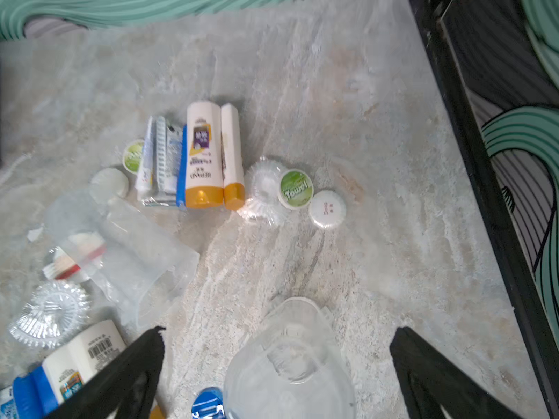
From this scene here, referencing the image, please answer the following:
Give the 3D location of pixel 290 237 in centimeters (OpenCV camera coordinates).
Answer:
(1.4, 3.3, 29.3)

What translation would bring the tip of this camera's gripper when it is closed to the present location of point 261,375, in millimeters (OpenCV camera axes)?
(-18, 118, 161)

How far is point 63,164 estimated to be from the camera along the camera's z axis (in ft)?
1.03

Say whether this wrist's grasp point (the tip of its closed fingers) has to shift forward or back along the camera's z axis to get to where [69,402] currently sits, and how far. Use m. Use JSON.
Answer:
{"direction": "back", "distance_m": 0.033}

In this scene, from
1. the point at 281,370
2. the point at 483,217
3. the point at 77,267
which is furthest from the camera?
the point at 483,217

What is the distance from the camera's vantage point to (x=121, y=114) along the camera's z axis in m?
0.33

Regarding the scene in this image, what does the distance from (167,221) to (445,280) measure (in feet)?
1.13

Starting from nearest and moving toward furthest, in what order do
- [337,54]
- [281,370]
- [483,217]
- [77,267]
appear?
[281,370]
[77,267]
[483,217]
[337,54]

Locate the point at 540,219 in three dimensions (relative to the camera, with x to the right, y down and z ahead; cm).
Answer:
(30.9, 1.1, 28.6)

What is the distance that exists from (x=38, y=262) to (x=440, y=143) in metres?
0.54

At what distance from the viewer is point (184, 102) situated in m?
0.34

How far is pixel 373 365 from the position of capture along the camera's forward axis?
26.1 centimetres

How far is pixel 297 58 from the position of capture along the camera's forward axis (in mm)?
359

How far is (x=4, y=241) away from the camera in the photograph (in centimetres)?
28.8

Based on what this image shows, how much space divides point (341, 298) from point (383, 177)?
0.506 feet

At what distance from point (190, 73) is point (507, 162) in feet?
1.50

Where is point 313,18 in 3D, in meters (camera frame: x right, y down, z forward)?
(0.054, -0.287, 0.378)

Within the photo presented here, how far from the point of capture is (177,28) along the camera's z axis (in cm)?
37.5

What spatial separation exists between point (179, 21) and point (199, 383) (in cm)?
48.7

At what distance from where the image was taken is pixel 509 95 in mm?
308

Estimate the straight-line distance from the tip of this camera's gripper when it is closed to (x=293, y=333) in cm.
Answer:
19.0

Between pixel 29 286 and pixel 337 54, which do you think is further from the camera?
pixel 337 54

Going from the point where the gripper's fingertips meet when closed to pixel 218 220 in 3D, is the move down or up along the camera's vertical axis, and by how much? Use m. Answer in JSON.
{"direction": "up", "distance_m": 0.036}

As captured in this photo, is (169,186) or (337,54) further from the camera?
(337,54)

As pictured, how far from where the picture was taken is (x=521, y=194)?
0.995 ft

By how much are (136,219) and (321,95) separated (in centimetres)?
30.0

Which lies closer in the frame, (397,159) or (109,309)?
(109,309)
